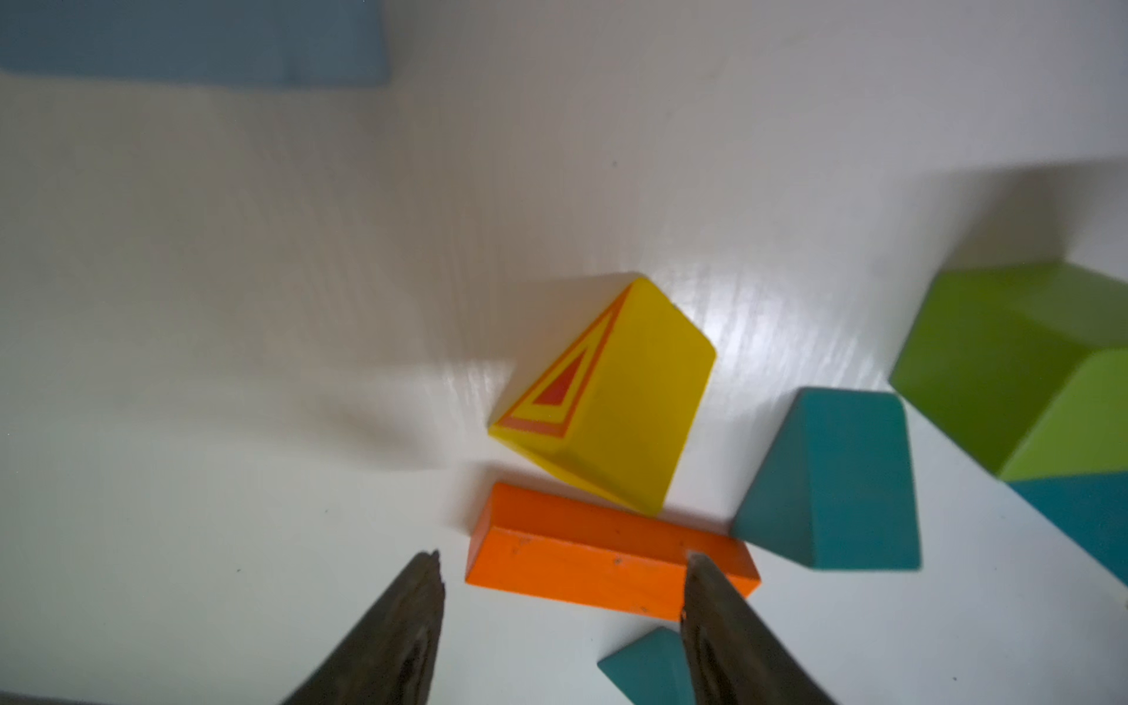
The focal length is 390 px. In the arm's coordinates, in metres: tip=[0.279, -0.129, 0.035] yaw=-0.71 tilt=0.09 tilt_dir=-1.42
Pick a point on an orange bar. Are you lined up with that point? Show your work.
Orange bar: at (578, 524)
Spot straight below the gripper: (557, 503)
Offset right in the picture ≈ 0.006 m
Offset up in the picture ≈ -0.007 m
Picture right, in the arm's axes = (cos(yaw), sin(yaw)) = (cos(-0.71), sin(-0.71)) = (0.758, -0.652)
Picture up, in the arm's axes = (-sin(yaw), cos(yaw)) = (0.652, 0.758)
Move = offset right × picture right + offset up × picture up = 0.006 × (0.758, -0.652) + (-0.007) × (0.652, 0.758) = (0.000, -0.009) m
New position = tip + move = (0.279, -0.129) + (0.000, -0.009) = (0.279, -0.138) m
Distance to move = √(0.000² + (-0.009)²) = 0.009 m
Lined up (within 0.02 m)? 0.009 < 0.02, so yes
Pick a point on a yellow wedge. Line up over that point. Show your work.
Yellow wedge: at (617, 397)
Spot straight below the gripper: (557, 503)
Offset right in the picture ≈ 0.011 m
Offset up in the picture ≈ 0.046 m
Picture right, in the arm's axes = (cos(yaw), sin(yaw)) = (cos(-0.71), sin(-0.71)) = (0.758, -0.652)
Picture up, in the arm's axes = (-sin(yaw), cos(yaw)) = (0.652, 0.758)
Move = offset right × picture right + offset up × picture up = 0.011 × (0.758, -0.652) + 0.046 × (0.652, 0.758) = (0.038, 0.028) m
New position = tip + move = (0.279, -0.129) + (0.038, 0.028) = (0.317, -0.101) m
Distance to move = √(0.038² + 0.028²) = 0.047 m
Lined up before the move (within 0.02 m)? 0.047 ≥ 0.02, so no
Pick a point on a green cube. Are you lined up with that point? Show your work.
Green cube: at (1024, 366)
Spot straight below the gripper: (557, 503)
Offset right in the picture ≈ 0.086 m
Offset up in the picture ≈ 0.052 m
Picture right, in the arm's axes = (cos(yaw), sin(yaw)) = (cos(-0.71), sin(-0.71)) = (0.758, -0.652)
Picture up, in the arm's axes = (-sin(yaw), cos(yaw)) = (0.652, 0.758)
Move = offset right × picture right + offset up × picture up = 0.086 × (0.758, -0.652) + 0.052 × (0.652, 0.758) = (0.099, -0.017) m
New position = tip + move = (0.279, -0.129) + (0.099, -0.017) = (0.378, -0.146) m
Distance to move = √(0.099² + (-0.017)²) = 0.100 m
Lined up (within 0.02 m)? 0.100 ≥ 0.02, so no
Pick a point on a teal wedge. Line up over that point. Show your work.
Teal wedge: at (836, 483)
Spot straight below the gripper: (557, 503)
Offset right in the picture ≈ 0.069 m
Offset up in the picture ≈ 0.015 m
Picture right, in the arm's axes = (cos(yaw), sin(yaw)) = (cos(-0.71), sin(-0.71)) = (0.758, -0.652)
Picture up, in the arm's axes = (-sin(yaw), cos(yaw)) = (0.652, 0.758)
Move = offset right × picture right + offset up × picture up = 0.069 × (0.758, -0.652) + 0.015 × (0.652, 0.758) = (0.062, -0.034) m
New position = tip + move = (0.279, -0.129) + (0.062, -0.034) = (0.341, -0.163) m
Distance to move = √(0.062² + (-0.034)²) = 0.071 m
Lined up before the move (within 0.02 m)? 0.071 ≥ 0.02, so no
